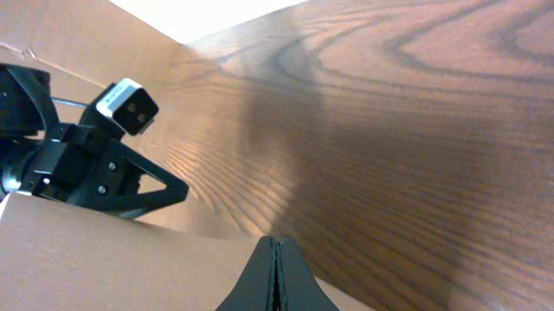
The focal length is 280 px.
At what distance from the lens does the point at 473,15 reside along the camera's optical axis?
22.9cm

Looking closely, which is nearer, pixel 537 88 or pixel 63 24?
pixel 537 88

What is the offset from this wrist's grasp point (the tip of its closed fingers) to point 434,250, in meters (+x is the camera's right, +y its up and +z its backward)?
(0.115, -0.035, -0.105)

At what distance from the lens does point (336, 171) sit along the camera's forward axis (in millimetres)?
282

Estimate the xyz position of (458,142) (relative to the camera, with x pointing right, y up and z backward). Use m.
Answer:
(0.138, 0.009, -0.209)

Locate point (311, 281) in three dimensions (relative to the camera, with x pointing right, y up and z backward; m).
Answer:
(0.009, -0.030, -0.066)

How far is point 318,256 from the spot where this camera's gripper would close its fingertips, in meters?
0.19

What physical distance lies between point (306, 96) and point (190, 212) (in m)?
0.28

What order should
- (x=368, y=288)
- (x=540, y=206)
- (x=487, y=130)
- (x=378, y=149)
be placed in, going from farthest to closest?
(x=378, y=149)
(x=368, y=288)
(x=487, y=130)
(x=540, y=206)

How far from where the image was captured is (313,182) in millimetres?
298

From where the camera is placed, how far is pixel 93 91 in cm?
75.6

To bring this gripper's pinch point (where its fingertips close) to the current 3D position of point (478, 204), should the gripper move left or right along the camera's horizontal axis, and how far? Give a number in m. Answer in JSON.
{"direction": "right", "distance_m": 0.139}

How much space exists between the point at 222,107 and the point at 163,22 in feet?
1.37

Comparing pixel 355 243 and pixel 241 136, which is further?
pixel 241 136

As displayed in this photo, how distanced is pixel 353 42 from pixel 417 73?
95 mm

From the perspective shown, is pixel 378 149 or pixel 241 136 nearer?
pixel 378 149

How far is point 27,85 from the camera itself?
0.24 m

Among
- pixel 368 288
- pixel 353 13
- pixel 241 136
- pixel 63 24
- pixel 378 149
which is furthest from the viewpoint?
pixel 63 24

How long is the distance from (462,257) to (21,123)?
0.37 m

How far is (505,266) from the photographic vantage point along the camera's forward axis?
0.560 feet

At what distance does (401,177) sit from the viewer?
0.23 meters

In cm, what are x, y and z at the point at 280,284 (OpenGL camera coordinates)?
(0.1, -3.5, -7.4)

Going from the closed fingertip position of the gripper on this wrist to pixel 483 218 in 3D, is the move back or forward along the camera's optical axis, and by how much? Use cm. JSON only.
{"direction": "forward", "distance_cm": 9.0}

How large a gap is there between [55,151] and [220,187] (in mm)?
238

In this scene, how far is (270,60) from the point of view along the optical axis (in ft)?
1.41

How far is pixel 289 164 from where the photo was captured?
0.33m
